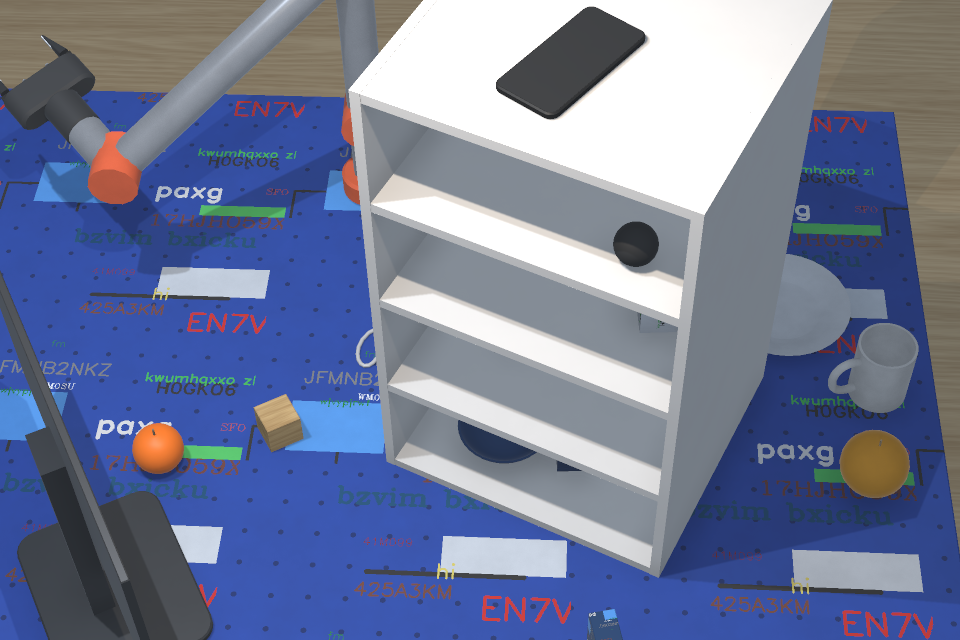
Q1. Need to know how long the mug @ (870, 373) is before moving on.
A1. 0.1 m

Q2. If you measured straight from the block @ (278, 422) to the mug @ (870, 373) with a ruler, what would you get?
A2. 0.7 m

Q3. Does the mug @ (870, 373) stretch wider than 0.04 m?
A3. yes

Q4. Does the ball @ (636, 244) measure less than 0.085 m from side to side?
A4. yes

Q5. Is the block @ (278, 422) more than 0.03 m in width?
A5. yes

